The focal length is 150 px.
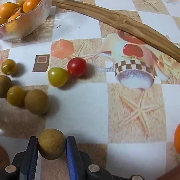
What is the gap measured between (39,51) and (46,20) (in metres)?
0.06

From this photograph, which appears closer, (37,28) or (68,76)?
(68,76)

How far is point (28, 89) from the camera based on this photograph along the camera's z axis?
16.0 centimetres

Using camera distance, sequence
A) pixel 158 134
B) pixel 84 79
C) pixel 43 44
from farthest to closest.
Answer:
pixel 43 44 > pixel 84 79 > pixel 158 134

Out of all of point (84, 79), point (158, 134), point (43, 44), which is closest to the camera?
point (158, 134)

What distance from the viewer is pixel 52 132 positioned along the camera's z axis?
0.11m

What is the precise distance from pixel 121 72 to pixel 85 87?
45 millimetres

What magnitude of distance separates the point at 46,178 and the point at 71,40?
166mm

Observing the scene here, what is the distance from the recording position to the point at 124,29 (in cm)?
18.0

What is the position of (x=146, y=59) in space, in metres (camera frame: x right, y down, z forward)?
(0.071, -0.038, 0.168)

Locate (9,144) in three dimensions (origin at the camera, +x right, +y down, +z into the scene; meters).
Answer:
(-0.088, 0.061, 0.135)

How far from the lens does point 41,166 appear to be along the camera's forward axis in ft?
0.42

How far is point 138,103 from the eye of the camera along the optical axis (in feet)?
0.49

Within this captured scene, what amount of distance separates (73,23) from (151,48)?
0.366 ft

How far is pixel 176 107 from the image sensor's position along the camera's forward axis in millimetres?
145

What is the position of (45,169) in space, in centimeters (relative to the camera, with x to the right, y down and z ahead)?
(-4.2, 8.0, 12.6)

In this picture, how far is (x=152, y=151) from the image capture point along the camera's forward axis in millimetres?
130

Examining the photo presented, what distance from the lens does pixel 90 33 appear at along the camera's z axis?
18.5cm

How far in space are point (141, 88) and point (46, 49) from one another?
0.408 ft

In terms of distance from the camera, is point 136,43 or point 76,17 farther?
point 76,17

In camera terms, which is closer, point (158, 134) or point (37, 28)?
point (158, 134)

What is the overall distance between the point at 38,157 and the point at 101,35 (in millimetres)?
165

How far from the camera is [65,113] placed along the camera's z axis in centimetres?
14.7
